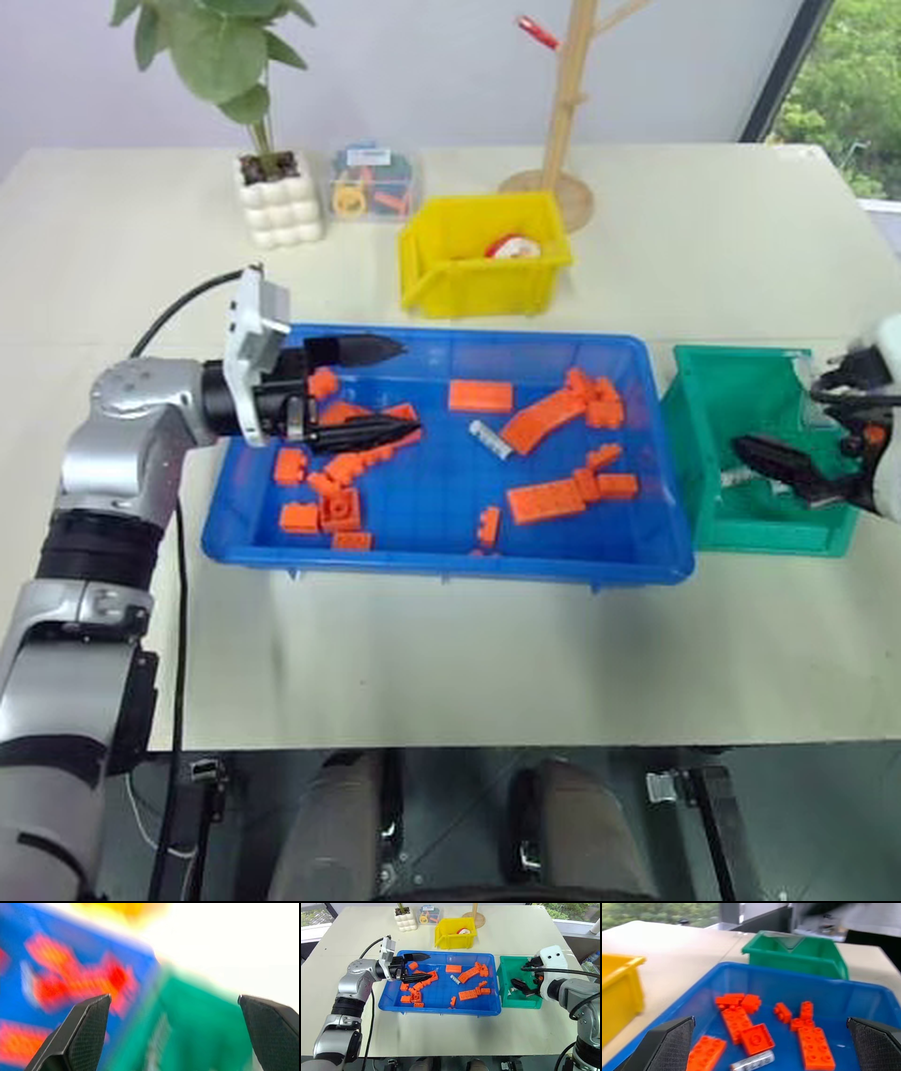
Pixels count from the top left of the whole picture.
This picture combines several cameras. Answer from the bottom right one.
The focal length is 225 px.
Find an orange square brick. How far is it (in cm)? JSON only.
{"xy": [757, 1039], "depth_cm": 25.3}
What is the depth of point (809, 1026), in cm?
28.2
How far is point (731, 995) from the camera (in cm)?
32.4
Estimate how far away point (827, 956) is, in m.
0.433
